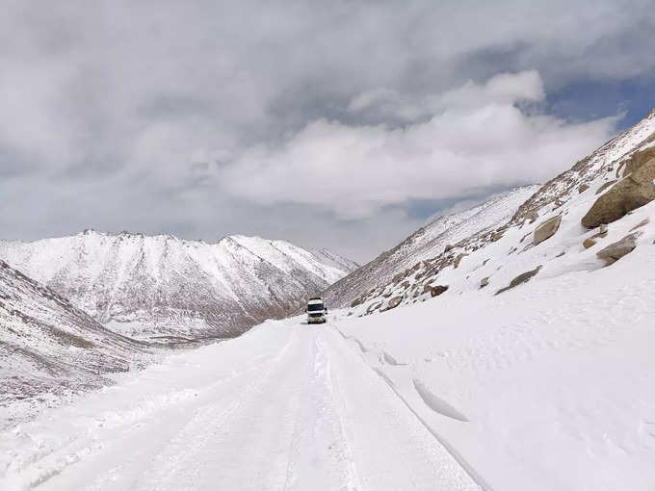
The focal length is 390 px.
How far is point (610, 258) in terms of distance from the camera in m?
15.5

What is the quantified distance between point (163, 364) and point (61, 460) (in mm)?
9888

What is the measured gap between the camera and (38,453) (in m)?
5.96

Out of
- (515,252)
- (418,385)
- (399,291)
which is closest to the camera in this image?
(418,385)

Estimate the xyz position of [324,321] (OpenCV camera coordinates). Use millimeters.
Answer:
(-439, 9850, 50469)

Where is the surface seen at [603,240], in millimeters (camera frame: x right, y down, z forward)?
(12688, -244, 17812)

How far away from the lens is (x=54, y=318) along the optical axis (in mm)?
25297

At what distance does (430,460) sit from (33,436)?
6611 millimetres

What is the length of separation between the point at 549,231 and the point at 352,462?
24.5 metres

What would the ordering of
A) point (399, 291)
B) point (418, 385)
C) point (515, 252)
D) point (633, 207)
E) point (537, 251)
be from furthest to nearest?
point (399, 291) → point (515, 252) → point (537, 251) → point (633, 207) → point (418, 385)

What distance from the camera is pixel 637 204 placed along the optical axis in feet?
64.1

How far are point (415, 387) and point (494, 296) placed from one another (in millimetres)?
11587

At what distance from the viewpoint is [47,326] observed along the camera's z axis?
21328 millimetres

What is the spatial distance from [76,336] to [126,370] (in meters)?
10.2

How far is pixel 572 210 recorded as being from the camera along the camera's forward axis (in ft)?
88.2

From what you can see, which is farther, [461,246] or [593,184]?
[461,246]

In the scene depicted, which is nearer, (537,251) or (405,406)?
(405,406)

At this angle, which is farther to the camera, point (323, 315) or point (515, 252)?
point (323, 315)

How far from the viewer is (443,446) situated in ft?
23.6

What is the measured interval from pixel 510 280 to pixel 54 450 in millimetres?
21630

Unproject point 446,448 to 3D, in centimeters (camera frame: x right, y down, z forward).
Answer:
(219, 372, 712)

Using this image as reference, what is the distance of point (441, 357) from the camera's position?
43.5 feet

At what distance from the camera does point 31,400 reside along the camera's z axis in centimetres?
871
